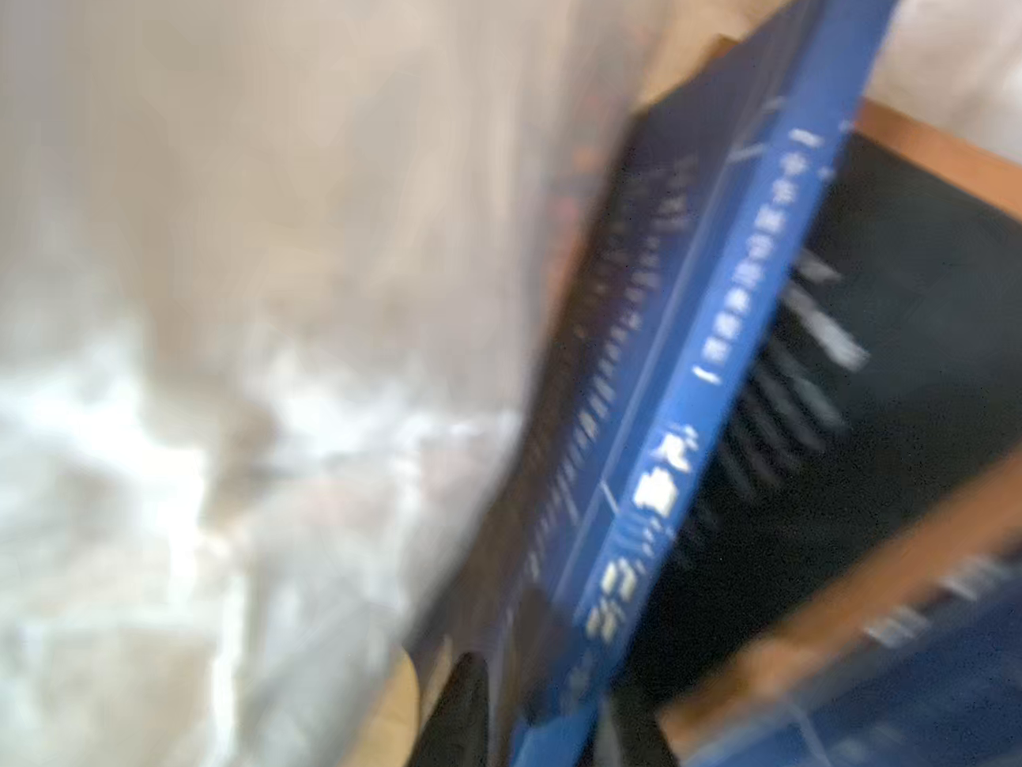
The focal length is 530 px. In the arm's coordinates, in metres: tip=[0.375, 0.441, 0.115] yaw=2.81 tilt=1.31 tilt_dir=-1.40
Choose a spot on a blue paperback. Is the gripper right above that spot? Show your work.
Blue paperback: pixel (716, 289)
Where the gripper would land: (544, 686)
Gap right in the image: about 0.053 m
Gap up in the image: about 0.047 m
Image right, in the arm's axes = (cos(yaw), sin(yaw)) = (cos(2.81), sin(2.81)) = (-0.946, 0.326)
Image up, in the arm's axes = (-sin(yaw), cos(yaw)) = (-0.326, -0.946)
Move = gap right * image right + gap up * image up = 0.053 * (-0.946, 0.326) + 0.047 * (-0.326, -0.946) = (-0.065, -0.027) m
Target = tip + move = (0.375, 0.441) + (-0.065, -0.027) = (0.310, 0.414) m
Length of the move = sqrt((-0.065)^2 + (-0.027)^2) = 0.070 m
Lined up (within 0.02 m)? 0.070 >= 0.02, so no
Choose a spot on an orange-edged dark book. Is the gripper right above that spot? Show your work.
Orange-edged dark book: pixel (937, 377)
Where the gripper would land: (544, 686)
Gap right in the image: about 0.061 m
Gap up in the image: about 0.040 m
Image right, in the arm's axes = (cos(yaw), sin(yaw)) = (cos(2.81), sin(2.81)) = (-0.946, 0.326)
Image up, in the arm's axes = (-sin(yaw), cos(yaw)) = (-0.326, -0.946)
Move = gap right * image right + gap up * image up = 0.061 * (-0.946, 0.326) + 0.040 * (-0.326, -0.946) = (-0.071, -0.018) m
Target = tip + move = (0.375, 0.441) + (-0.071, -0.018) = (0.304, 0.423) m
Length of the move = sqrt((-0.071)^2 + (-0.018)^2) = 0.073 m
Lined up (within 0.02 m)? 0.073 >= 0.02, so no
